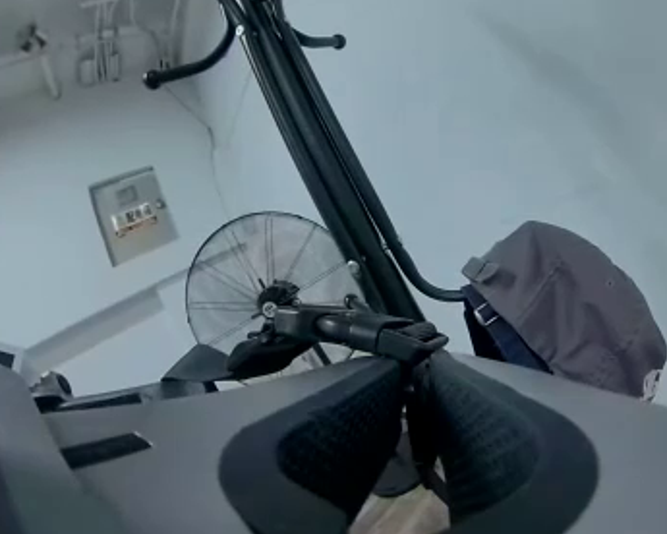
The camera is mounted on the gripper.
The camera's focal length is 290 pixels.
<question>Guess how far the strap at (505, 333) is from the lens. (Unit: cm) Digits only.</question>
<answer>21.8</answer>
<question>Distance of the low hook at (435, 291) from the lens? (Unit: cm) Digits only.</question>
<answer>25.4</answer>
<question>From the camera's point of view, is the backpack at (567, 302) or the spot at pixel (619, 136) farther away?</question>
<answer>spot at pixel (619, 136)</answer>
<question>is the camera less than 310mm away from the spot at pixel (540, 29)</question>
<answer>no</answer>
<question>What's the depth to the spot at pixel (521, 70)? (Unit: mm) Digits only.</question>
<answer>468</answer>
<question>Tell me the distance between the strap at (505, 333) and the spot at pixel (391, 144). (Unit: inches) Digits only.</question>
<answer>30.8</answer>
